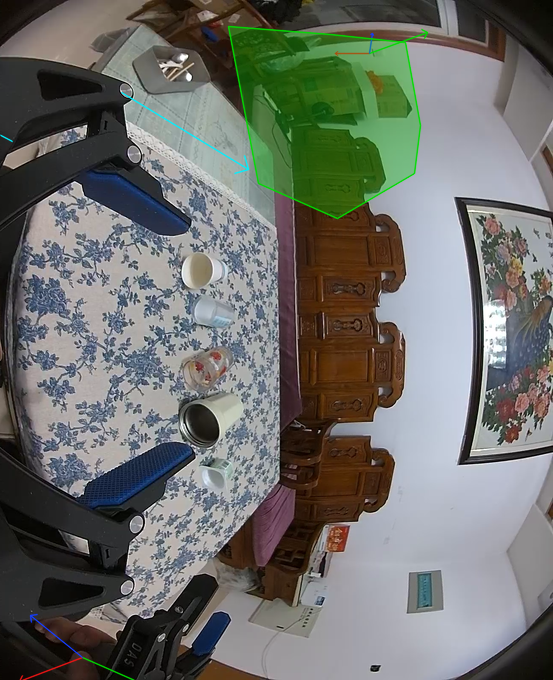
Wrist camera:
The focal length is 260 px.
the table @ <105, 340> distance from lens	329 mm
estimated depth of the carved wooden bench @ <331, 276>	1528 mm
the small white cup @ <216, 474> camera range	513 mm
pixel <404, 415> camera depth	1444 mm
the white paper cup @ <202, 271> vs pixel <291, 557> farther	pixel <291, 557>
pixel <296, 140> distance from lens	1534 mm
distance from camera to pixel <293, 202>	1509 mm
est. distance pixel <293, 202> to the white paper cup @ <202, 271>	1318 mm
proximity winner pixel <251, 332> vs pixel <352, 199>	pixel <251, 332>
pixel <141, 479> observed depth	77 mm
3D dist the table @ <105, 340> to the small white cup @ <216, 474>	368 mm
